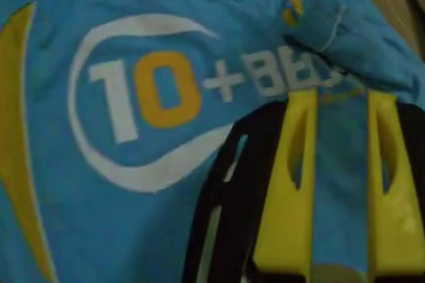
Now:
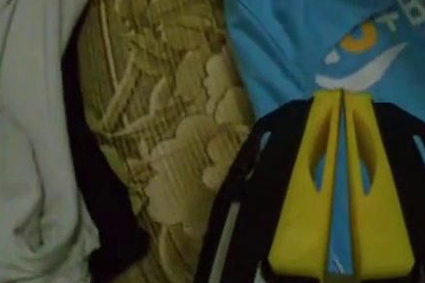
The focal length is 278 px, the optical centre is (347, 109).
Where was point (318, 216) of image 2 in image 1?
moved
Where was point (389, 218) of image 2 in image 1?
moved
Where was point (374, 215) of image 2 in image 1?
moved
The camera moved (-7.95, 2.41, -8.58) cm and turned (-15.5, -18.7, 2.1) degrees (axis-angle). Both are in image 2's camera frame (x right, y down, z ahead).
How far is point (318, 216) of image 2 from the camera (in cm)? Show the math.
Same point in image 1: it moved, so can't triangulate
Depth ~ 7.3 cm
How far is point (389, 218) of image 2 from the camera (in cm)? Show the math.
Same point in image 1: it moved, so can't triangulate
Depth ~ 7.3 cm
